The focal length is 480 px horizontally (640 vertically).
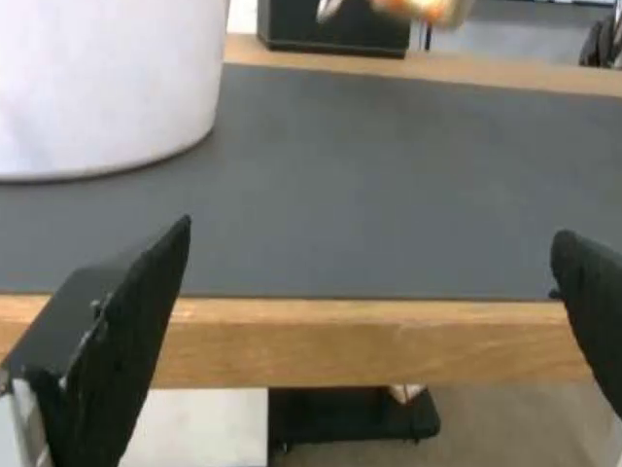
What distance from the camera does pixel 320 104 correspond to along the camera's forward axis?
0.433 metres

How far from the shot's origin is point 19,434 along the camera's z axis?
72 mm

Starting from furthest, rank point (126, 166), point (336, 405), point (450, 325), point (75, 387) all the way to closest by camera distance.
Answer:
point (336, 405), point (126, 166), point (450, 325), point (75, 387)

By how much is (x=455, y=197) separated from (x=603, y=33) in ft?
7.296

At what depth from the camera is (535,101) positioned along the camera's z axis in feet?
1.694

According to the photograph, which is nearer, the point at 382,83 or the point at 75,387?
the point at 75,387

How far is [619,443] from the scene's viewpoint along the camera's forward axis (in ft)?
3.537

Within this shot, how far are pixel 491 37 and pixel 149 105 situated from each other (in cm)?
314.1

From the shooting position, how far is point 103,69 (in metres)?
0.237

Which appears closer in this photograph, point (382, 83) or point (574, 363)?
point (574, 363)

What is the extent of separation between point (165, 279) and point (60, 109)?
0.156 metres

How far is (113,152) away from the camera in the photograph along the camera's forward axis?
10.16 inches

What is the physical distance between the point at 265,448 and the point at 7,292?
92.5 cm

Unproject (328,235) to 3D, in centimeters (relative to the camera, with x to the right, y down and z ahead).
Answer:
(1.0, 0.1, 24.0)

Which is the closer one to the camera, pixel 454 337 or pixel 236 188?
pixel 454 337

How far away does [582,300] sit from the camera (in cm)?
11.4

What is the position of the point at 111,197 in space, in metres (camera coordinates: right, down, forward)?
(-0.104, -0.014, 0.253)

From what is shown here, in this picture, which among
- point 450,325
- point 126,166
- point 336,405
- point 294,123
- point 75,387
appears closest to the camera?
point 75,387

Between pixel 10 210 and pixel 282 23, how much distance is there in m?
0.467

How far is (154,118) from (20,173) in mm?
69

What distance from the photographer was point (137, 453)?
1035mm

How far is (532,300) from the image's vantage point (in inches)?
8.39

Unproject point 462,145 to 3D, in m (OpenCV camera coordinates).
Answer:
(0.121, -0.052, 0.372)
